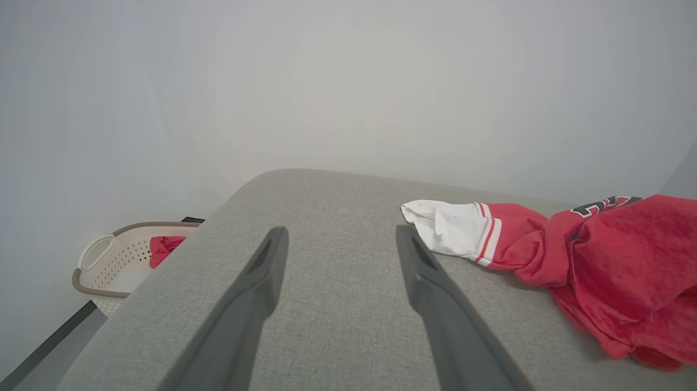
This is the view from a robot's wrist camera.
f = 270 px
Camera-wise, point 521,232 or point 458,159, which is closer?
Point 521,232 is in front.
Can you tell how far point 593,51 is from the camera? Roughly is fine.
Around 525 mm.
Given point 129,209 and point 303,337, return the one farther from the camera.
Point 129,209, I'd say.
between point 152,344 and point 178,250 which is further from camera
Probably point 178,250.
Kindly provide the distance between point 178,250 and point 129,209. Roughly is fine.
Somewhere around 519 mm.
